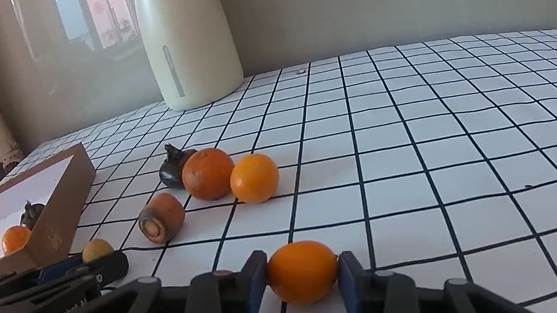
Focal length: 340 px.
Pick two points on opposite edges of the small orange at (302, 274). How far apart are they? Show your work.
Actual size ≈ 2.7 cm
Endpoints: (302, 241), (302, 305)
Size in the image = 305 − 241 = 64 px
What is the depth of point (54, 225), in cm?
24.0
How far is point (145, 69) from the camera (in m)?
0.568
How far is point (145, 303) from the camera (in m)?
0.075
